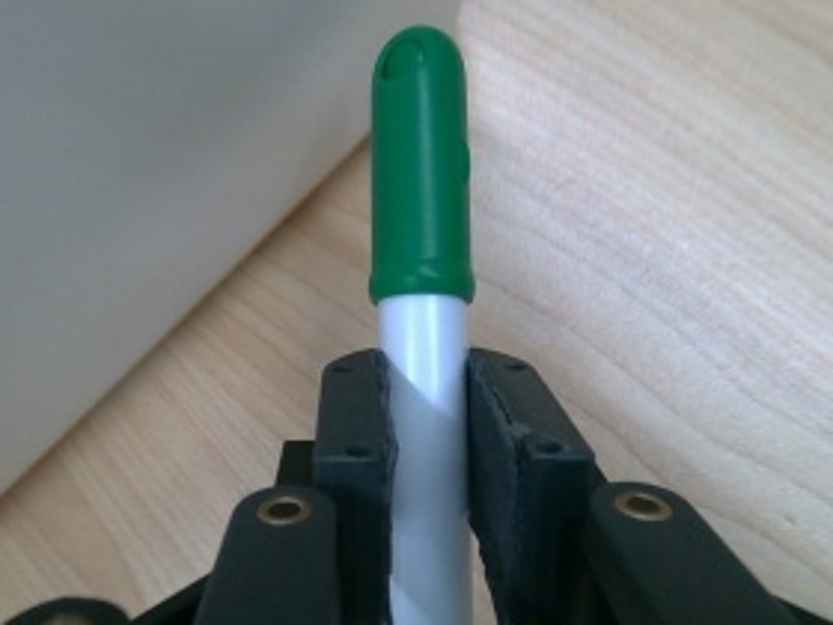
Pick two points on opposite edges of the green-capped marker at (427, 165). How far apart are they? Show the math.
Real size ≈ 1.5 cm
Endpoints: (373, 165), (468, 165)
Size in the image = 468 − 373 = 95 px
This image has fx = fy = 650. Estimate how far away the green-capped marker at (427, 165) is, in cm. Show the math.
Distance = focal length × real size ÷ size in the image = 650 × 1.5 ÷ 95 = 10.3 cm
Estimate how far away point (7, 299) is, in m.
0.102
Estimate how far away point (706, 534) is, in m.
0.066
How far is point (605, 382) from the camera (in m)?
0.145
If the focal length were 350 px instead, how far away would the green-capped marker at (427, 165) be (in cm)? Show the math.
Distance = focal length × real size ÷ size in the image = 350 × 1.5 ÷ 95 = 5.5 cm
